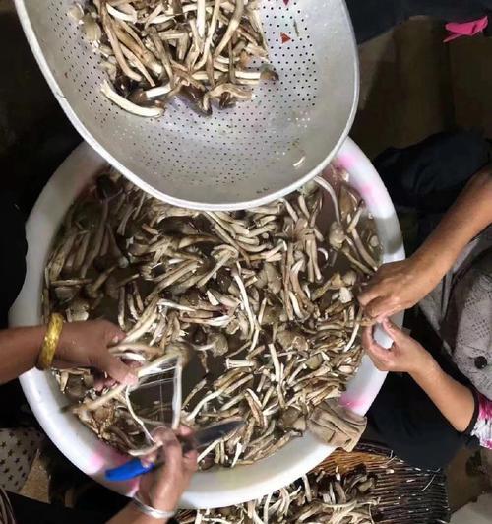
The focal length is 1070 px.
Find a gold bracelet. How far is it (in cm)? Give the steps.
Location: (50, 342)
Opposite edges: (42, 369), (58, 314)
Span in pixels = sqrt((58 - 42)**2 + (369 - 314)**2) = 57 px
Actual span ~ 7.0 cm
Distance from the camera = focal length * actual span / span in pixels = 1070 * 7.0 / 57 = 131.4 cm
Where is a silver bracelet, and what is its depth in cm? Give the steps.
Location: (152, 510)
Opposite edges: (133, 502), (171, 517)
Span in pixels = sqrt((171 - 133)**2 + (517 - 502)**2) = 41 px
Actual span ~ 5.2 cm
Distance from the camera = focal length * actual span / span in pixels = 1070 * 5.2 / 41 = 135.7 cm
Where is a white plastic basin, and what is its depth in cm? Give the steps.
Location: (101, 452)
Opposite edges: (10, 319), (382, 378)
Span in pixels = sqrt((382 - 10)**2 + (378 - 319)**2) = 377 px
Actual span ~ 51.4 cm
Distance from the camera = focal length * actual span / span in pixels = 1070 * 51.4 / 377 = 145.9 cm
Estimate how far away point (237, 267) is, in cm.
149.9
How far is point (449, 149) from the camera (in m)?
1.609
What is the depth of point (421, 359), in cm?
147.8
